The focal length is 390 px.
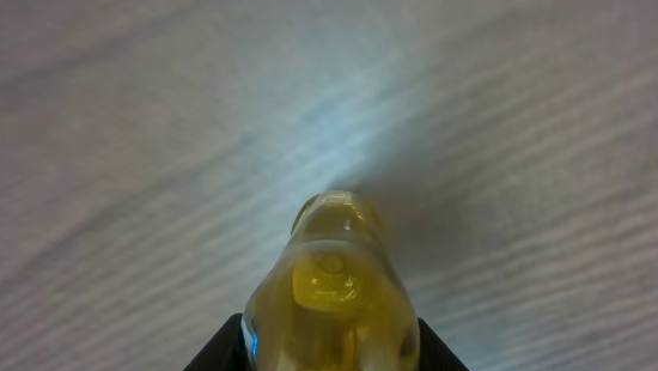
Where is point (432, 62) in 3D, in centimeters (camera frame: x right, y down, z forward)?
(5.9, -7.0, 22.1)

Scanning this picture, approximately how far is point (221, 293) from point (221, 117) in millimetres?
109

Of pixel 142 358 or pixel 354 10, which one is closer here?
pixel 354 10

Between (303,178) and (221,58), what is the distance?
87 mm

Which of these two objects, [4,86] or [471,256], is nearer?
[471,256]

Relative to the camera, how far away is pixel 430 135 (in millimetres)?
223

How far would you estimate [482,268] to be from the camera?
224mm

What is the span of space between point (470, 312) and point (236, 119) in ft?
0.596

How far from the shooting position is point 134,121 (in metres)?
0.243

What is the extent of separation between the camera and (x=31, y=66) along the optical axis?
0.248 metres

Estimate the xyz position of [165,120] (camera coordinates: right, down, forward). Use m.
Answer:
(-0.100, -0.040, 0.240)

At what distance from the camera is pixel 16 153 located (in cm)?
25.3

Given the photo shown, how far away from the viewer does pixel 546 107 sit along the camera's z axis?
21.5cm

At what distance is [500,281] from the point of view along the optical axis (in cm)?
22.3

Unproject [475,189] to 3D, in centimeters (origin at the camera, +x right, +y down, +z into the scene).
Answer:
(8.5, 0.2, 22.2)

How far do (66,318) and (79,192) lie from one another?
0.281 ft

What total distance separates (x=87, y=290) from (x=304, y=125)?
0.585 feet

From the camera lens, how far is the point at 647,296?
8.41 inches

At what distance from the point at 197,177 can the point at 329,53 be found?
109 mm

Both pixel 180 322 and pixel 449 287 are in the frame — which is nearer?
pixel 449 287

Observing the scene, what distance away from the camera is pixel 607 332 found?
217 millimetres
